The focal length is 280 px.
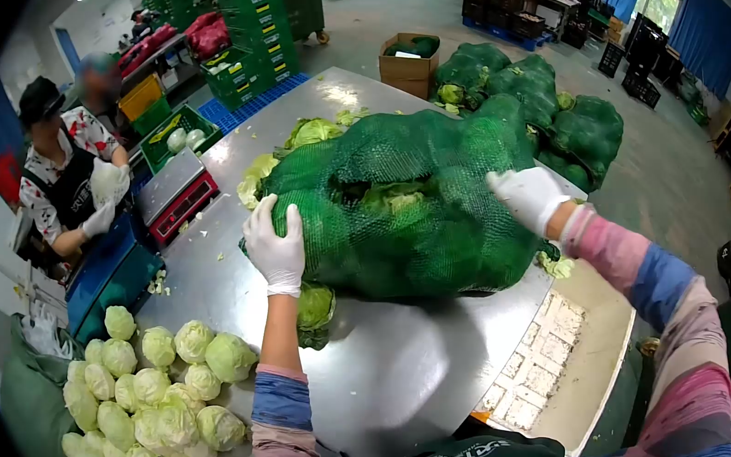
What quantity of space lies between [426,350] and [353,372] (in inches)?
6.85

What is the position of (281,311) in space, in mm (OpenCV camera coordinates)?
(-114, 110, 358)

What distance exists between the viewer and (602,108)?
1.125 meters

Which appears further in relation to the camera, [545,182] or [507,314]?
[507,314]

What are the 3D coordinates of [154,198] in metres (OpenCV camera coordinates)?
(-0.748, -0.109, 0.789)

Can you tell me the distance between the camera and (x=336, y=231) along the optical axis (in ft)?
1.421

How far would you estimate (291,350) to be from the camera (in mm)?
347

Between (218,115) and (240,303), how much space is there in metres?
2.341

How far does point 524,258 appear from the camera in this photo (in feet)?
1.804

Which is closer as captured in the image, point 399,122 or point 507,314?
point 399,122

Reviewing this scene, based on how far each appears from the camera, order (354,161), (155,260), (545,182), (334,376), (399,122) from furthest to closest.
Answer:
(155,260), (334,376), (399,122), (354,161), (545,182)

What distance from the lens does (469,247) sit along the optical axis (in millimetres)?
526

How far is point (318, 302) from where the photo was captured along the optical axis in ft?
1.901

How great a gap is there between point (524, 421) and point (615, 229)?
1.007 meters

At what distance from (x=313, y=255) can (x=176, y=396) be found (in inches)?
20.11

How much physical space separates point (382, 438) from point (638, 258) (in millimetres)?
599

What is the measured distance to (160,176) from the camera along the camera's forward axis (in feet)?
2.816

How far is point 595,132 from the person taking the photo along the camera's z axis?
111.4cm

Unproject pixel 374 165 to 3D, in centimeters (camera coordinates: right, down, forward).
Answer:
(1.4, -10.4, 46.3)

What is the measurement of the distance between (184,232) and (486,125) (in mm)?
963

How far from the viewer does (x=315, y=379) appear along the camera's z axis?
58.3 centimetres

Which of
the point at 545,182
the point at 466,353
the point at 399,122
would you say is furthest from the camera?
the point at 466,353
